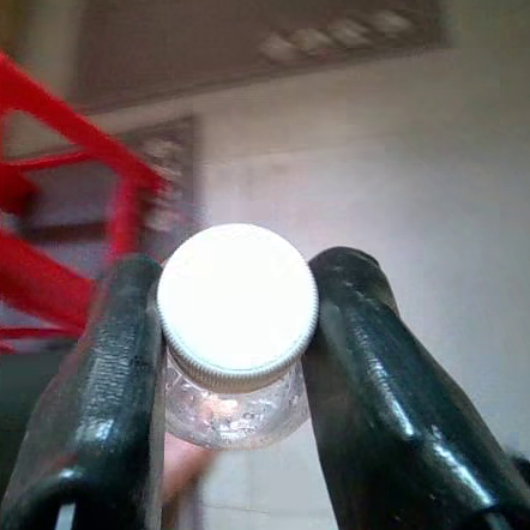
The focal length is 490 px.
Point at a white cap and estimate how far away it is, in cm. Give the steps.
Position in the image: (236, 288)
Endpoints: (212, 228), (265, 385)
Size in the image = sqrt((265 - 212)^2 + (385 - 228)^2) = 166 px
Actual size: about 3.0 cm
Depth = focal length * actual size / size in the image = 490 * 3.0 / 166 = 8.9 cm
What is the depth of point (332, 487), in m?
0.077
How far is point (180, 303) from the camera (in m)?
0.083
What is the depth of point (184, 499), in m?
0.745
